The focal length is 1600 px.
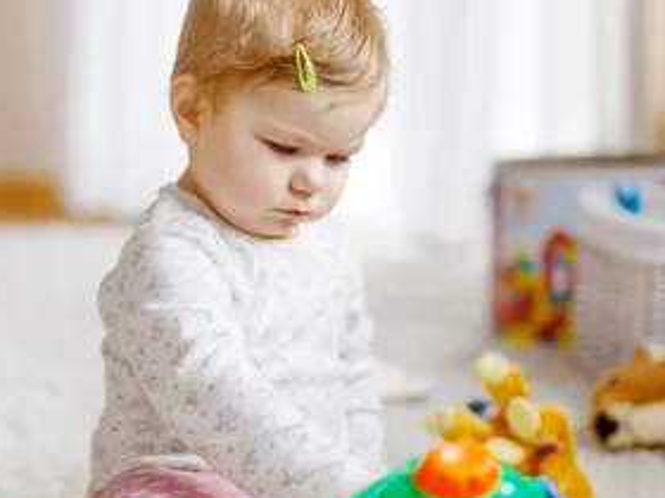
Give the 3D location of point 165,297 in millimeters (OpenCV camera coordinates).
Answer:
(-118, 34, 1127)

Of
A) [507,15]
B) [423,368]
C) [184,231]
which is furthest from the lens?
[507,15]

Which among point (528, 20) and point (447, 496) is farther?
point (528, 20)

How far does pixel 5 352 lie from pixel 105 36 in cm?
131

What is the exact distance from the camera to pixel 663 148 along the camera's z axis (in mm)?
2920

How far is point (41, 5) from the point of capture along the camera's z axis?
3.41 metres

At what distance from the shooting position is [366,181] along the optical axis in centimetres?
320

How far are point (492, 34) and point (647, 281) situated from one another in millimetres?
1244

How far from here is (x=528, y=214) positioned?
7.07 feet

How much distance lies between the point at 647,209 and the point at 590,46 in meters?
0.93

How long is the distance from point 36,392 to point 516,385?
0.61 m

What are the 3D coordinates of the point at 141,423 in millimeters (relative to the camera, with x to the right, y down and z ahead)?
(-143, 131, 1193)

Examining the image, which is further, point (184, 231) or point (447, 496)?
point (184, 231)

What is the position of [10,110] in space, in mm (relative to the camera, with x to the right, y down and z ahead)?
(-699, -302, 3475)

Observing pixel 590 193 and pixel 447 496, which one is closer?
pixel 447 496

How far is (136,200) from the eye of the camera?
127 inches

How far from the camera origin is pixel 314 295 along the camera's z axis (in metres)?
1.26

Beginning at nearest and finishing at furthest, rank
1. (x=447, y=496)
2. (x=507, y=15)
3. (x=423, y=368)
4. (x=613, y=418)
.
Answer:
(x=447, y=496), (x=613, y=418), (x=423, y=368), (x=507, y=15)

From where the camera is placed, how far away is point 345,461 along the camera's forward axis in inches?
42.0

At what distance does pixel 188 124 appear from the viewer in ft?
3.91

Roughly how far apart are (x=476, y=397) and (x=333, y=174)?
0.72m

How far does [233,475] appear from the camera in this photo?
109cm

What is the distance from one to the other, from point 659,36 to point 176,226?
1.98 meters
